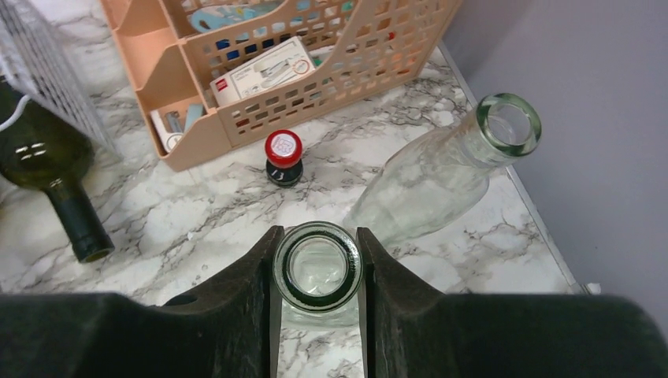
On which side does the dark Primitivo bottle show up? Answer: Left
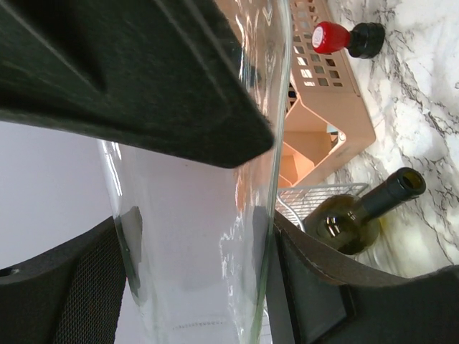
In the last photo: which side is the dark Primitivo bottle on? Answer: Right
